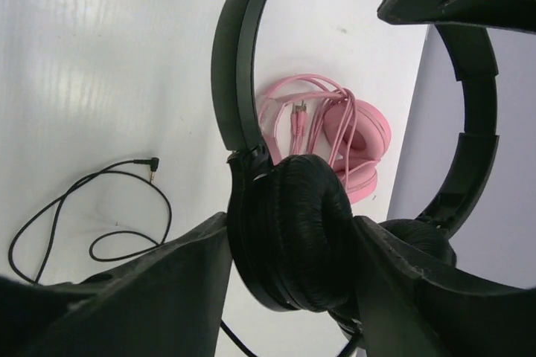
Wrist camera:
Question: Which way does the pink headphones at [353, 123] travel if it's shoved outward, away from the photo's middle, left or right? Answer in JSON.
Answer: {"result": "right"}

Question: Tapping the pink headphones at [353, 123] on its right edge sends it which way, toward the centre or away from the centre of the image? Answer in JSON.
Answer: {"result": "toward the centre"}

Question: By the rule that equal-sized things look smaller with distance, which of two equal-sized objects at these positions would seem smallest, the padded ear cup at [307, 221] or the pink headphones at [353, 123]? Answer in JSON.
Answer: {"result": "the pink headphones"}

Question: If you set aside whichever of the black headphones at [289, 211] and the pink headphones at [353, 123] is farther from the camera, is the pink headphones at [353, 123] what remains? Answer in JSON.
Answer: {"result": "no"}

